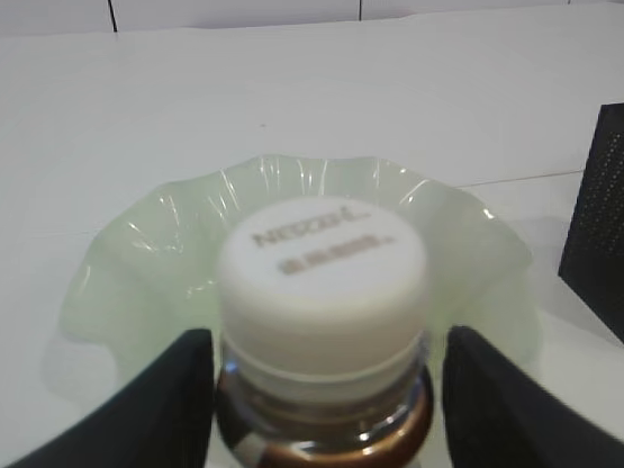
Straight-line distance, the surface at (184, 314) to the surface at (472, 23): 82.3 centimetres.
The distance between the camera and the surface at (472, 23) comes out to 93.9 centimetres.
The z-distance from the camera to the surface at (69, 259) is 36.5 centimetres.
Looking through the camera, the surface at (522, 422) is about 8.0 centimetres away.
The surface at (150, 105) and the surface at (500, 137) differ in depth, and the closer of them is the surface at (500, 137).
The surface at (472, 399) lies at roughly 9.8 centimetres from the camera.
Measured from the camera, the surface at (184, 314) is 31.0 centimetres away.
